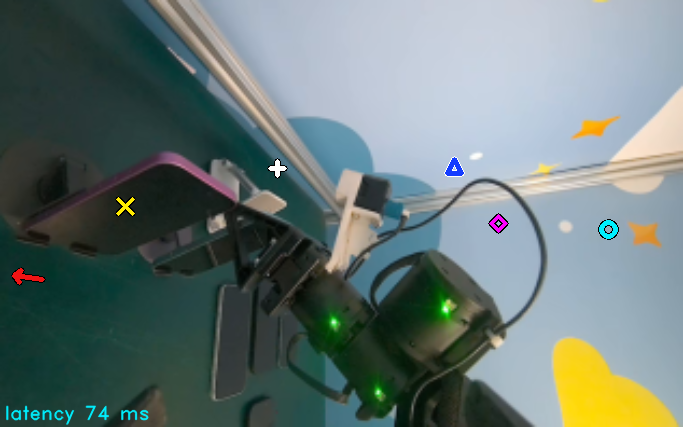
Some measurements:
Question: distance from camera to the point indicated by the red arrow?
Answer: It's 20.4 cm away.

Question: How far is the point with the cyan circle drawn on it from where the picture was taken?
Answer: Around 71.2 cm.

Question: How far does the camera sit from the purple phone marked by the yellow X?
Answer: Around 19.1 cm.

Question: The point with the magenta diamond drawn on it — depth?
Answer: Its depth is about 78.5 cm.

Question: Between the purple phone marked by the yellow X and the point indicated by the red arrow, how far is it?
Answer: Around 11.5 cm.

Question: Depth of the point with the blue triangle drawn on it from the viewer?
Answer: 71.4 cm from the camera.

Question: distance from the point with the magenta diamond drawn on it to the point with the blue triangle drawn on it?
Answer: Best guess: 19.4 cm.

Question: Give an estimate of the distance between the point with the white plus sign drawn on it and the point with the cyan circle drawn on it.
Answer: Just about 73.4 cm.

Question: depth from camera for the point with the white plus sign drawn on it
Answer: Estimated at 63.5 cm.

